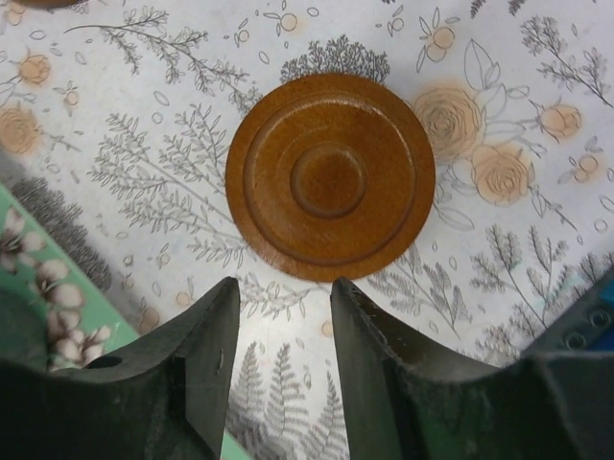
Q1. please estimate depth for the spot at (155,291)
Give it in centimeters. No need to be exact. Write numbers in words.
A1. Twenty-five centimetres

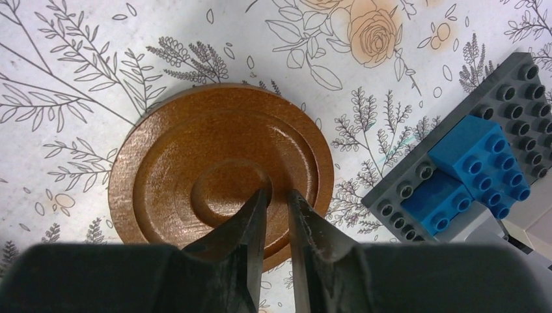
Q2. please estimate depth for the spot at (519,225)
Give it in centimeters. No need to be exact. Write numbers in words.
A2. Nineteen centimetres

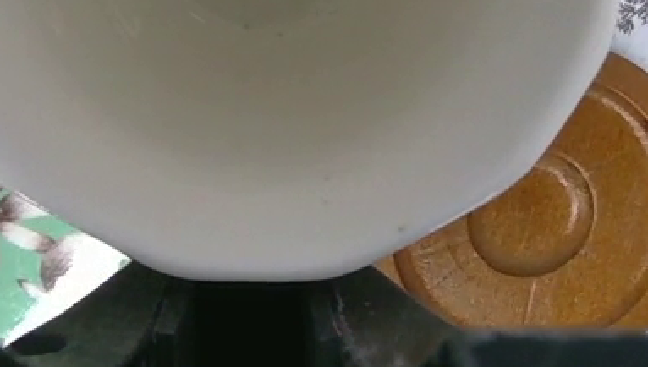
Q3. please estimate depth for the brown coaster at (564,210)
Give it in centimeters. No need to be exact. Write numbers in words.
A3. Twenty-four centimetres

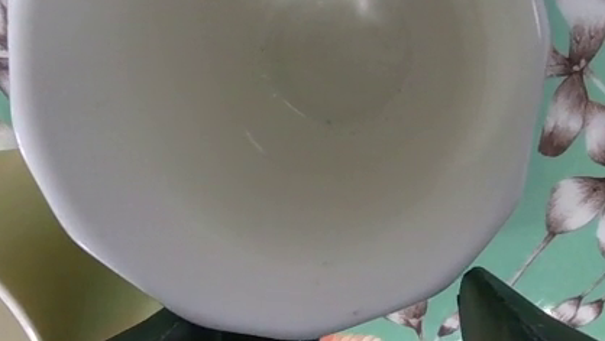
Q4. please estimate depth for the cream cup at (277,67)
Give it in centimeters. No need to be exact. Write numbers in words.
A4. Eleven centimetres

